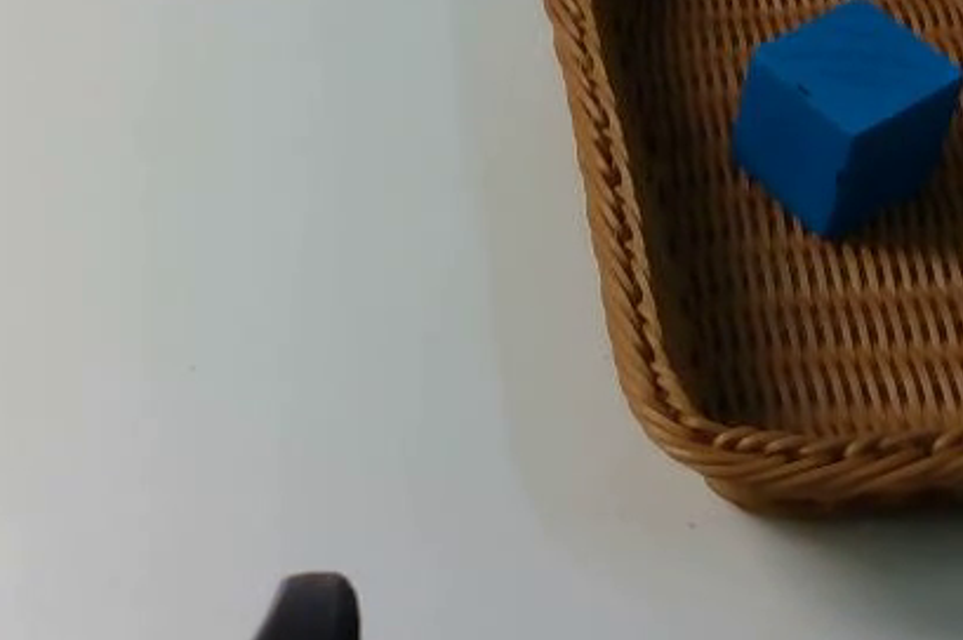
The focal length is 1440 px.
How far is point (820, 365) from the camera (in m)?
0.474
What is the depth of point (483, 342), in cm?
49.9
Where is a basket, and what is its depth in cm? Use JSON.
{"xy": [629, 302], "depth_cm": 42.8}
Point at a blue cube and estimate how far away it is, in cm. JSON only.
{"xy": [844, 114], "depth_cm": 47.1}
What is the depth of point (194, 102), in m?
0.588
